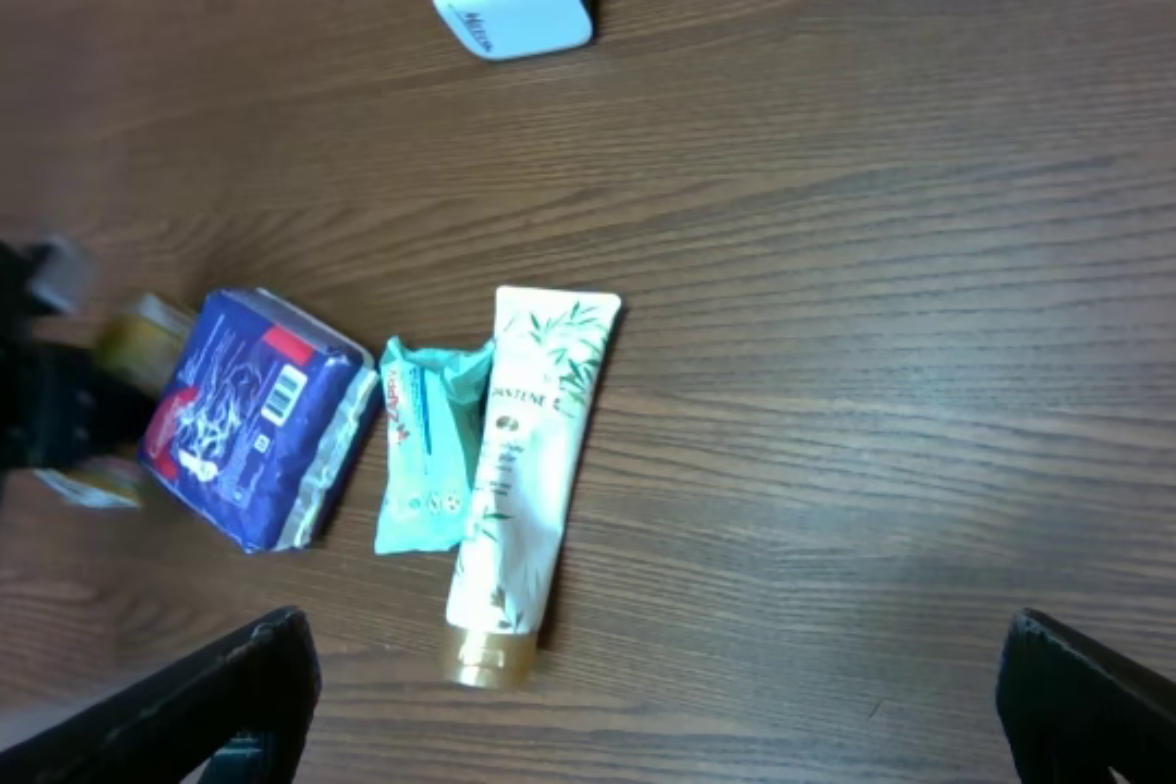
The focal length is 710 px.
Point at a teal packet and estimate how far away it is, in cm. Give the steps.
Position in the image: (434, 377)
Edge pixels: (429, 549), (438, 349)
Apparent span = sqrt((438 - 429)**2 + (549 - 349)**2) = 200 px
True span ~ 11.7 cm
Depth = focal length * true span / apparent span = 710 * 11.7 / 200 = 41.5 cm
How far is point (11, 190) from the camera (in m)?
0.63
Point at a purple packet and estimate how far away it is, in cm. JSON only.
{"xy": [264, 410], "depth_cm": 40.8}
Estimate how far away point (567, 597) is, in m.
0.39
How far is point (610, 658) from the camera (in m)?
0.38
